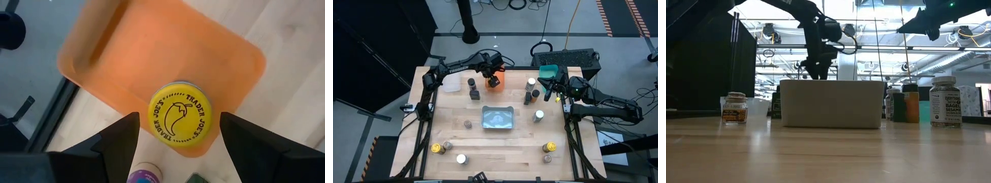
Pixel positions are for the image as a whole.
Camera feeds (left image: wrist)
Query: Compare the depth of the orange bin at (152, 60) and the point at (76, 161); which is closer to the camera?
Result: point at (76, 161)
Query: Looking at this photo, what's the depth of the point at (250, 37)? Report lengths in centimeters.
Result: 21.1
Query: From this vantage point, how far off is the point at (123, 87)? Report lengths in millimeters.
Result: 233
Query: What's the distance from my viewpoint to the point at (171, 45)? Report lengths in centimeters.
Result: 22.2
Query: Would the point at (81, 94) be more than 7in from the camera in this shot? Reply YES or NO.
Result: YES
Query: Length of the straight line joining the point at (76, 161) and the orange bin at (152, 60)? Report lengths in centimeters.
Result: 19.2
